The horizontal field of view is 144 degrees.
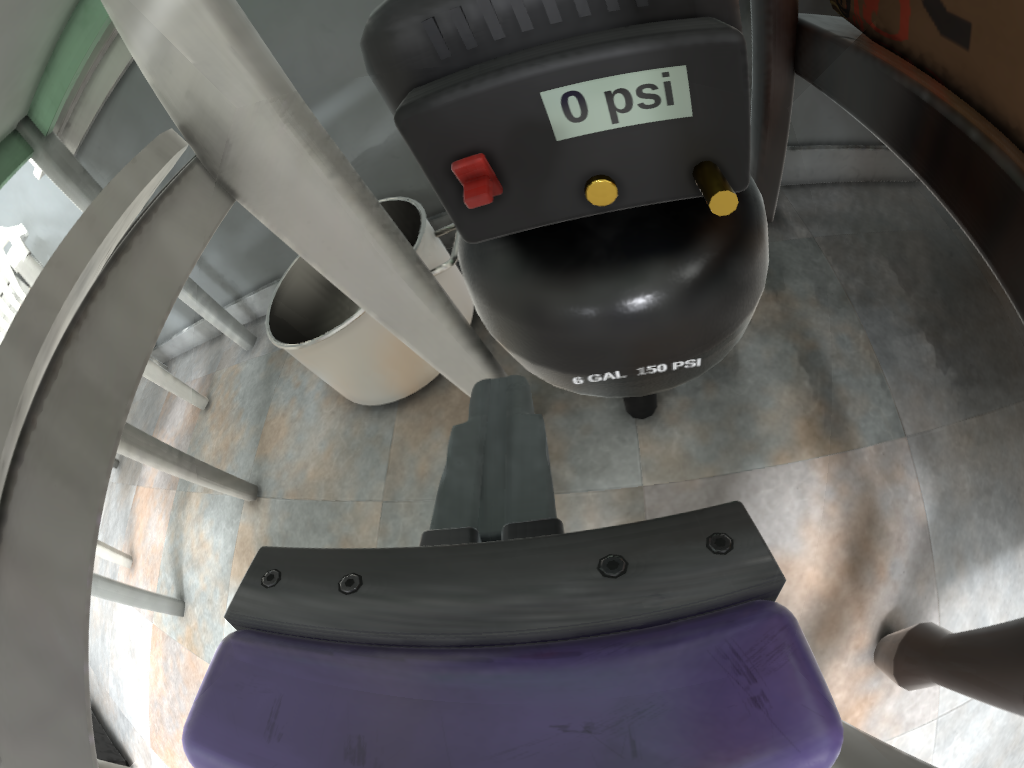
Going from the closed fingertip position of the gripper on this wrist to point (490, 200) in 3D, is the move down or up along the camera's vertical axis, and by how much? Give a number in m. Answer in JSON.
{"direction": "up", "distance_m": 0.101}

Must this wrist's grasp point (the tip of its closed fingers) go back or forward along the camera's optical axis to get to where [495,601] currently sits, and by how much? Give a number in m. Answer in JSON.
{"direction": "back", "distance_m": 0.099}

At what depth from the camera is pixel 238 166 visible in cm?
13.7

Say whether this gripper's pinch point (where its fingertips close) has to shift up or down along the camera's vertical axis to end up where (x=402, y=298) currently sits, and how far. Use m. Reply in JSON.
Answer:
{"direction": "up", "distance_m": 0.062}

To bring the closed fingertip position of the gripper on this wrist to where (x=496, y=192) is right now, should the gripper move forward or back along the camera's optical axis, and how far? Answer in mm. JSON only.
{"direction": "forward", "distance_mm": 49}

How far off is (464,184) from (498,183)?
1.9cm

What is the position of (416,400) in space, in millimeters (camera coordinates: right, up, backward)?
(-127, -22, -533)

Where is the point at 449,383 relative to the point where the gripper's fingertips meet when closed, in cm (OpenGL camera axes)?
(-7.9, 1.0, -37.4)

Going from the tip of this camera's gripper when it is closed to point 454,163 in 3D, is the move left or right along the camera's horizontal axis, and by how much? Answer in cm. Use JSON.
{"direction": "left", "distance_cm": 2.7}

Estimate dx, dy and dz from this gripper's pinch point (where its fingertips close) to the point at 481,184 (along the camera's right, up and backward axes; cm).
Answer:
(-1.3, 11.0, -3.4)

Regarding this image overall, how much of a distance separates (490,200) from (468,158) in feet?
0.08

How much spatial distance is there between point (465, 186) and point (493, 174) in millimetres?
16

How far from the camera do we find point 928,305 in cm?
32.7

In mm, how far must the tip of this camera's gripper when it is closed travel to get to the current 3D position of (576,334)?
140

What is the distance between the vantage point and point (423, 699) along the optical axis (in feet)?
0.13

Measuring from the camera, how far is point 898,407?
301 millimetres

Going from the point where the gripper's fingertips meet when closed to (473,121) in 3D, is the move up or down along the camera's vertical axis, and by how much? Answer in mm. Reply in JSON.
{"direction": "up", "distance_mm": 137}

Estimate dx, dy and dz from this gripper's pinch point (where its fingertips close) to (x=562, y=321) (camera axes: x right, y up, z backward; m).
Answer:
(0.037, 0.052, -0.121)

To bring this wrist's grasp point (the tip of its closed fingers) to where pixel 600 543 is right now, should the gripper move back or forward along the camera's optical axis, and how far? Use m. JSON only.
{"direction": "back", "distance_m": 0.092}

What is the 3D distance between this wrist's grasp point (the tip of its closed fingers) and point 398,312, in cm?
13.0
